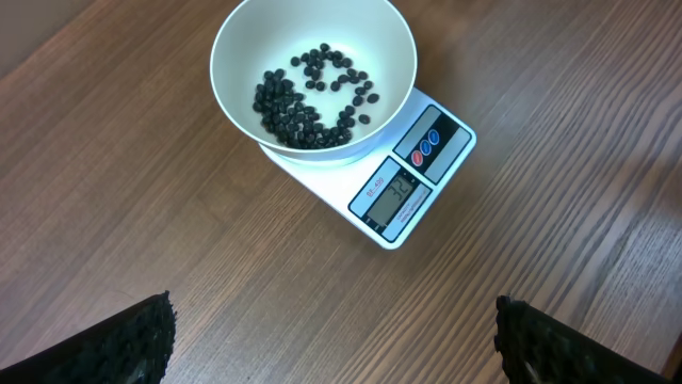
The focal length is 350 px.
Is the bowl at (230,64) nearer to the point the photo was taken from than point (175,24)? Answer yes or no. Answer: Yes
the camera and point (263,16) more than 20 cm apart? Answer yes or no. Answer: Yes
